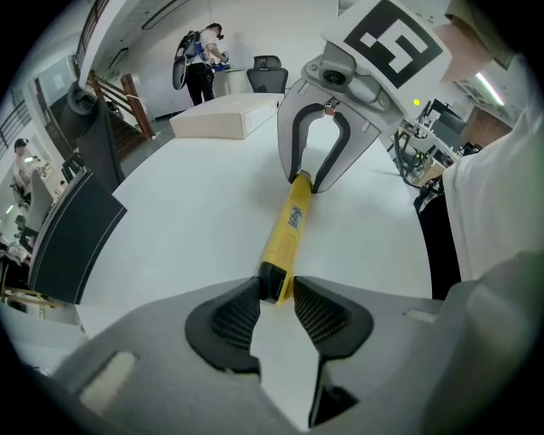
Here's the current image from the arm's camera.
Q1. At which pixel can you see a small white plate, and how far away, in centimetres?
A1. not found

Q2. At which pixel can you see the utility knife, and how far away, in centimetres?
A2. <285, 235>, 12.4 cm

